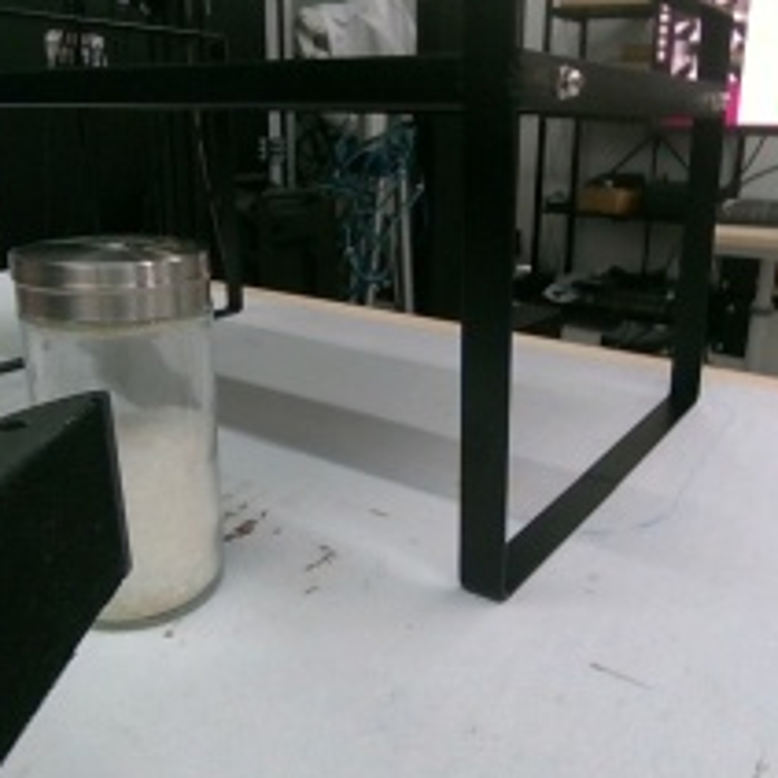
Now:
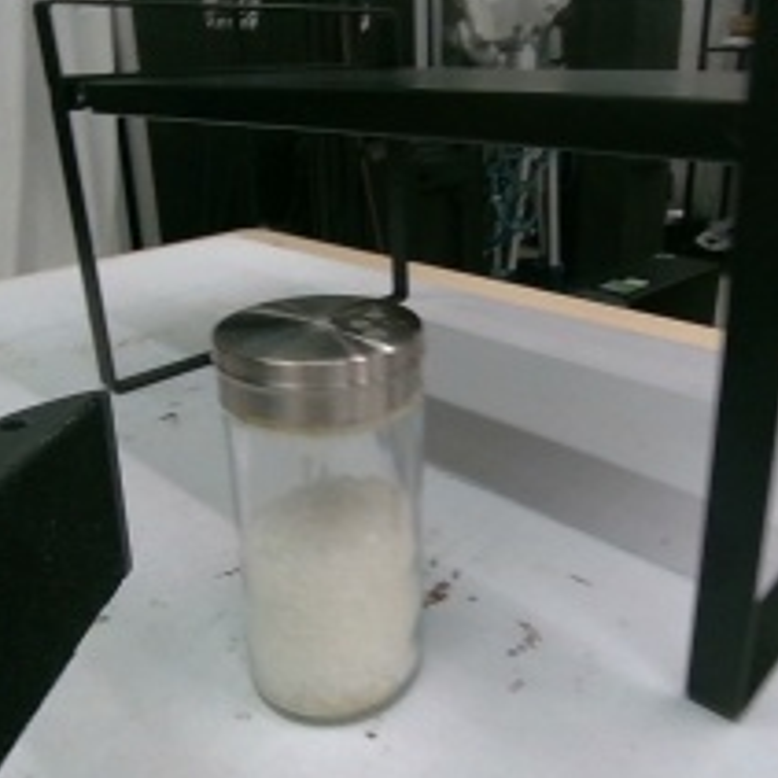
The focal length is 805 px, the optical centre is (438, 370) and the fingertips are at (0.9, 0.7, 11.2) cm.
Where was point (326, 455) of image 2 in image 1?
[118, 355]
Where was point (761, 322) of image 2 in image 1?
[478, 250]
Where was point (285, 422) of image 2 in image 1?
[79, 321]
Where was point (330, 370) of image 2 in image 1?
[120, 272]
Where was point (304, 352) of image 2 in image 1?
[97, 259]
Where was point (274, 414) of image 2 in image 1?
[69, 314]
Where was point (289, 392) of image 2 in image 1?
[83, 292]
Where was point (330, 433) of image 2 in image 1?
[121, 333]
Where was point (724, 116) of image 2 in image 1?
[451, 69]
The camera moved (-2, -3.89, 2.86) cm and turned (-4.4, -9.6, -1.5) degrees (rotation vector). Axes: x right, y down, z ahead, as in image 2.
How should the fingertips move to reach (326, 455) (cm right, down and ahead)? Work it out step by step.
Same point in image 1: (118, 355)
Lens distortion: small
With the camera's turn undone = (118, 355) rotated by (4.4, 9.6, 1.5) degrees = (266, 289)
Disparity in y = 289 - 455 = -166 px
Pixels from centre = 289 - 370 = -81 px
Depth = (focal length · move down - pixels from centre · move ahead) / disparity = (805 · (-3.89) - (-81) · 2.86) / (-166) = (-3131.45 - (-231.66)) / (-166) = -2899.79 / (-166) = 17.5 cm
Right of the camera = (x - centre x) · depth / focal length = (326 - 438) · 17.5 / 805 = -2.4 cm
Down from the camera = (y - centre y) · depth / focal length = (455 - 370) · 17.5 / 805 = 1.8 cm
Offset = (right, down, depth) - fingertips = (-2.4, 1.8, 17.5) - (0.9, 0.7, 11.2) = (-3.3, 1.1, 6.3) cm
If I closed now, would that point be between the fingertips? no
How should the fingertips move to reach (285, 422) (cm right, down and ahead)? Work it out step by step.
Same point in image 1: (79, 321)
Lens distortion: small
With the camera's turn undone = (79, 321) rotated by (4.4, 9.6, 1.5) degrees = (231, 256)
Disparity in y = 256 - 422 = -166 px
Pixels from centre = 256 - 370 = -114 px
Depth = (focal length · move down - pixels from centre · move ahead) / disparity = (805 · (-3.89) - (-114) · 2.86) / (-166) = (-3131.45 - (-326.04)) / (-166) = -2805.41 / (-166) = 16.9 cm
Right of the camera = (x - centre x) · depth / focal length = (285 - 438) · 16.9 / 805 = -3.2 cm
Down from the camera = (y - centre y) · depth / focal length = (422 - 370) · 16.9 / 805 = 1.1 cm
Offset = (right, down, depth) - fingertips = (-3.2, 1.1, 16.9) - (0.9, 0.7, 11.2) = (-4.1, 0.4, 5.7) cm
If I closed now, would that point be between the fingertips? no
